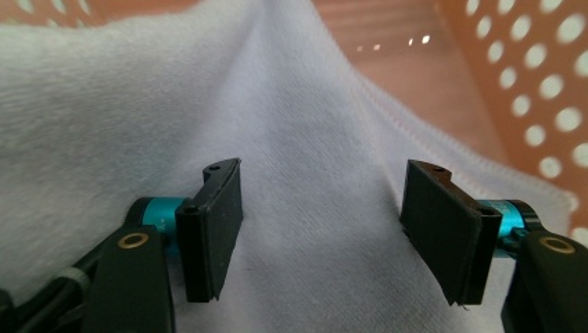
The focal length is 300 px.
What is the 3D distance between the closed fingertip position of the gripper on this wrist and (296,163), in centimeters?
2.2

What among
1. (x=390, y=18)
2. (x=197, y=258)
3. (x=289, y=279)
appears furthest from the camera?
(x=390, y=18)

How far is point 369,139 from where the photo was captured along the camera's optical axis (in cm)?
13.7

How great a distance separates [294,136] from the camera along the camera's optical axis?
13.8 centimetres

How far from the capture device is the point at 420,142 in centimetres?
16.0

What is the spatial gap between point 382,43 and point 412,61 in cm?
2.1

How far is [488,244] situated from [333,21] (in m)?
0.16

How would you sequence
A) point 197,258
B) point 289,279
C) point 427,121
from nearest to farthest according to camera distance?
point 197,258 → point 289,279 → point 427,121

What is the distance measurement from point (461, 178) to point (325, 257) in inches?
3.36

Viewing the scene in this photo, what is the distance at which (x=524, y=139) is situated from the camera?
156 millimetres

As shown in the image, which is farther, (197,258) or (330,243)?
(330,243)

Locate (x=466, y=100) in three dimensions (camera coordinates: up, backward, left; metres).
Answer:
(0.038, -0.171, -0.098)

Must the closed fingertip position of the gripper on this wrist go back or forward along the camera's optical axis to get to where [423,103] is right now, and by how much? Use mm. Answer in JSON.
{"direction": "forward", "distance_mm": 55}

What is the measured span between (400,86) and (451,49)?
0.146 ft

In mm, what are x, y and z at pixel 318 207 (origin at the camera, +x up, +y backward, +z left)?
(-17, -122, -10)

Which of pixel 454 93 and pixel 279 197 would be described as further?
pixel 454 93

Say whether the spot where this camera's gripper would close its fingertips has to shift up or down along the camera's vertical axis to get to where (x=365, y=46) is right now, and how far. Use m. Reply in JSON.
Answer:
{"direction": "up", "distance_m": 0.079}

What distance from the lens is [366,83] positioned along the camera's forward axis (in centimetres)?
16.9

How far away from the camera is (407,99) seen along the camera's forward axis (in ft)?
0.56

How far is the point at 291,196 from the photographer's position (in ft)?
0.41

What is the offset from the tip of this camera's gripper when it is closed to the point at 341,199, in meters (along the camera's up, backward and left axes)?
(-0.006, -0.011, -0.010)

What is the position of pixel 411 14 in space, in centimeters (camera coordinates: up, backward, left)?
(9.6, -18.9, -7.4)

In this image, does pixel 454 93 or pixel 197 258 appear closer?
pixel 197 258

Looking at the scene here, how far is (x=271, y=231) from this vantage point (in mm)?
116

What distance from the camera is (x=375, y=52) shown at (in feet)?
0.58

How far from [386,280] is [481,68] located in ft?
0.46
